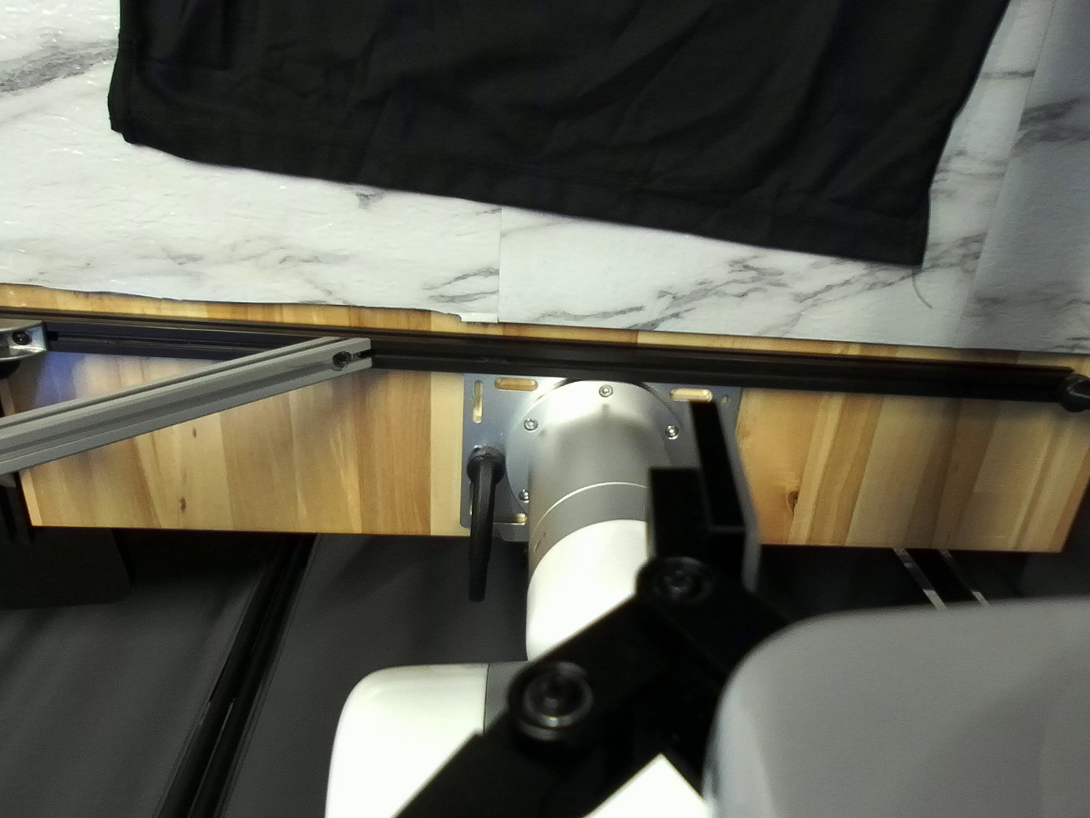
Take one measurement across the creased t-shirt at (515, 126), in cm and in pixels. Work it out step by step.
Real size ≈ 47.2 cm
Edge pixels: (113, 126), (950, 126)
Size in pixels = 950 - 113 = 837 px
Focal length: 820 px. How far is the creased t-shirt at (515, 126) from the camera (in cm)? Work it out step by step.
Distance from the camera = focal length × real size / size in pixels = 820 × 47.2 / 837 = 46.2 cm
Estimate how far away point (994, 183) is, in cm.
51.1
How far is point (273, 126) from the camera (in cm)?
45.6
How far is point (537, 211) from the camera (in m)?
0.492
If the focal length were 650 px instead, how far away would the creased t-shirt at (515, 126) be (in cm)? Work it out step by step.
Distance from the camera = focal length × real size / size in pixels = 650 × 47.2 / 837 = 36.7 cm
